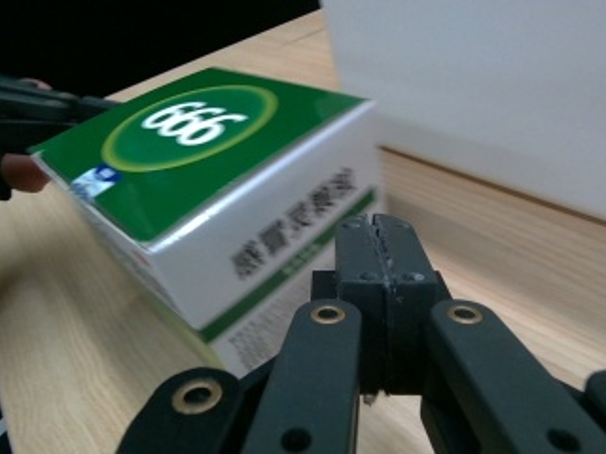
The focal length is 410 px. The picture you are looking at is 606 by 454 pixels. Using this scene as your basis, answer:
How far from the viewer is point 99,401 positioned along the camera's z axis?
152 mm

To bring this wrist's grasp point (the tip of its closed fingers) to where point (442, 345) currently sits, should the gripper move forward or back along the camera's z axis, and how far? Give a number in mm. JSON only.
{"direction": "back", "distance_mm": 47}

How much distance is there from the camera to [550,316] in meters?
0.13

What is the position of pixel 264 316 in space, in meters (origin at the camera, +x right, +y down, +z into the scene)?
(-0.010, 0.025, 0.114)

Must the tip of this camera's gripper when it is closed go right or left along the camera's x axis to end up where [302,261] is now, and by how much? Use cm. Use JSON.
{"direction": "left", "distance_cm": 1.9}

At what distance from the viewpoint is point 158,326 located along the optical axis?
173mm

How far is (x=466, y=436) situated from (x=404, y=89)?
0.552ft

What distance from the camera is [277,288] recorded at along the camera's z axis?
115 mm

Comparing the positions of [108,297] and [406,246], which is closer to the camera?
[406,246]

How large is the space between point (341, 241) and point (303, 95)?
0.06 m

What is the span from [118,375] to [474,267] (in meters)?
0.14

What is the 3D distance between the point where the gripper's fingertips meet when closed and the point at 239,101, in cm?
6.5

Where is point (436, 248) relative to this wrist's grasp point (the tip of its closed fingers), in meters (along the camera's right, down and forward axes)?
(0.038, 0.003, 0.058)

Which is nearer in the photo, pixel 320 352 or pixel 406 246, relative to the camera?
pixel 320 352

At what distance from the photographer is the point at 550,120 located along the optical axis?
14.9 centimetres

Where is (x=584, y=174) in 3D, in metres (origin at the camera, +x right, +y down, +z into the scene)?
(0.110, -0.020, 0.151)

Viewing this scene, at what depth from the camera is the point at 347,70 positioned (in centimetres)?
21.9

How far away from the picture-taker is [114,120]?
0.470ft

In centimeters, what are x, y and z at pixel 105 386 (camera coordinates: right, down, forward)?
(-7.2, 5.8, 15.6)

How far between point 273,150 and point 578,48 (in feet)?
0.35

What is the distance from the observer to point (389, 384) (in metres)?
0.08

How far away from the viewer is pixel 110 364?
0.16m

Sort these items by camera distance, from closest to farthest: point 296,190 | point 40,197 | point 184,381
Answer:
1. point 184,381
2. point 296,190
3. point 40,197

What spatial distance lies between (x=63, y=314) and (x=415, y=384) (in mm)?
171

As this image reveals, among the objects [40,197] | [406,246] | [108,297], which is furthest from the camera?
[40,197]

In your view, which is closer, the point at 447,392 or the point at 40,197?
the point at 447,392

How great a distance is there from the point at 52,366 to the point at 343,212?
0.14m
